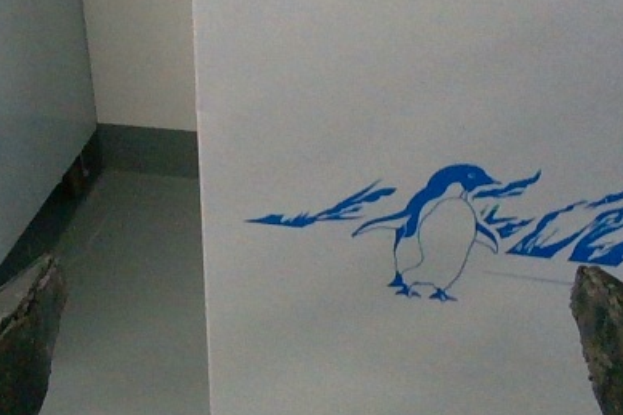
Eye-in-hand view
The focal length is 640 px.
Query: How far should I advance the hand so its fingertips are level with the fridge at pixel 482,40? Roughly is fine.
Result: I'd say 30 cm.
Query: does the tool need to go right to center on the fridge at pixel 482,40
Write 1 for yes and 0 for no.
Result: 1
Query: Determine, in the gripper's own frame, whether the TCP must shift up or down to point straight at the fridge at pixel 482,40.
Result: Shift down.
